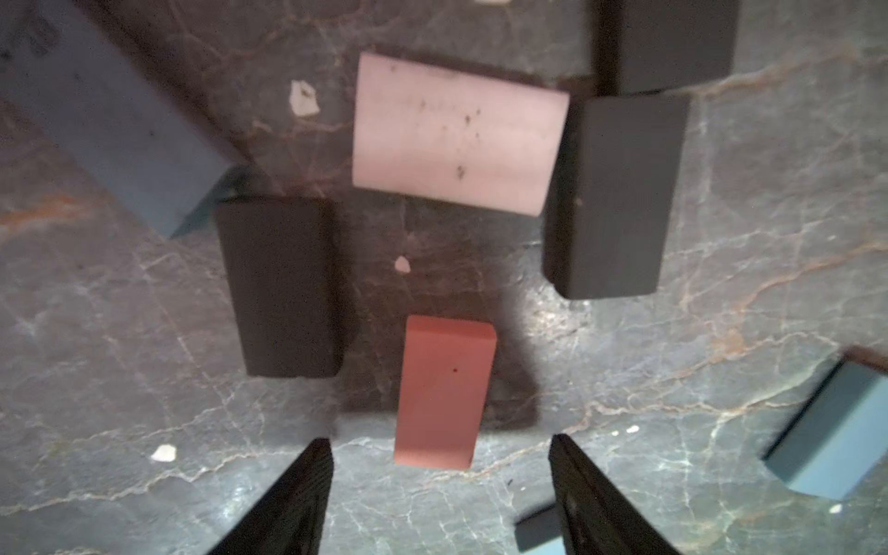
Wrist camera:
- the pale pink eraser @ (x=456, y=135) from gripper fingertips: 8.4 cm
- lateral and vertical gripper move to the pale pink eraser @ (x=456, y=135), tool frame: 0.3 cm to the right, 8.3 cm up
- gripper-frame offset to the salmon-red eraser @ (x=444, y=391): 0.1 cm to the right, 2.1 cm up, 0.3 cm forward
